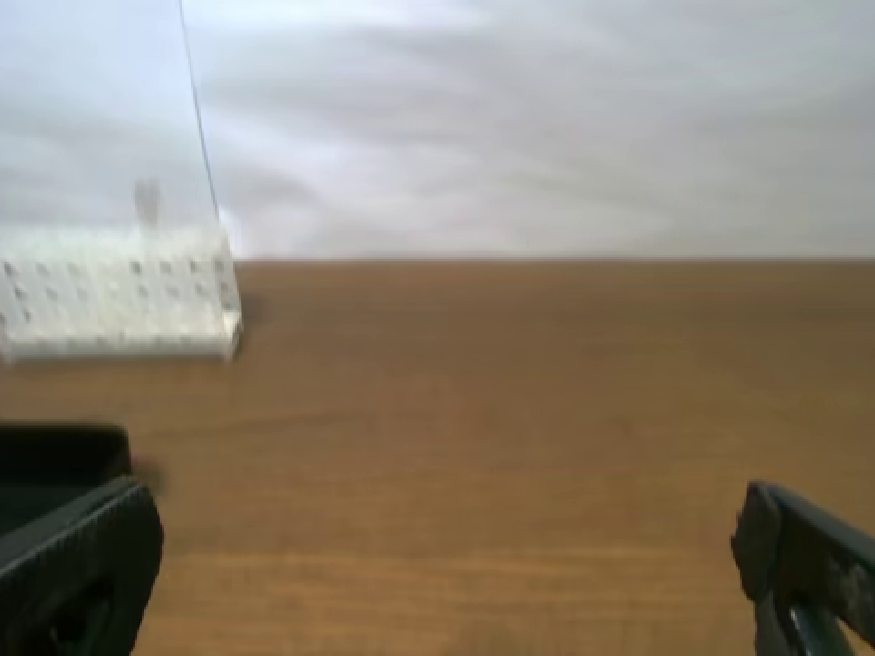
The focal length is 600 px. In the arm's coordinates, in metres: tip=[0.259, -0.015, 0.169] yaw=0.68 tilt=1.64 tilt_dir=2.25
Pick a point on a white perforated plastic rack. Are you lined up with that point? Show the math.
White perforated plastic rack: at (90, 292)
Where the gripper would land if lowered straight down: below the picture
Gap right in the picture: about -0.288 m
Gap up in the picture: about 0.309 m
Picture right, in the arm's axes = (cos(yaw), sin(yaw)) = (cos(0.68), sin(0.68)) = (0.778, 0.629)
Picture up, in the arm's axes = (-sin(yaw), cos(yaw)) = (-0.629, 0.778)
Move = gap right * picture right + gap up * picture up = -0.288 * (0.778, 0.629) + 0.309 * (-0.629, 0.778) = (-0.418, 0.059) m
Target = tip + move = (0.259, -0.015) + (-0.418, 0.059) = (-0.159, 0.044) m
Length of the move = sqrt((-0.418)^2 + 0.059^2) = 0.422 m
Lined up (within 0.02 m)? 0.422 >= 0.02, so no
